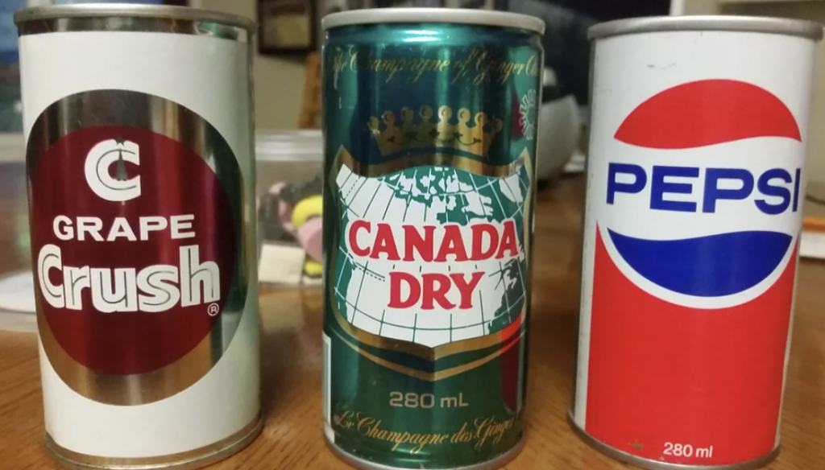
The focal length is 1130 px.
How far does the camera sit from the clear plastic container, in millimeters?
526 millimeters
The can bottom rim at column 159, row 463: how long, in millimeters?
55 millimeters
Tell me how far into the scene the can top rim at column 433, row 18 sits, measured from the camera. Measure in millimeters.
285 millimeters
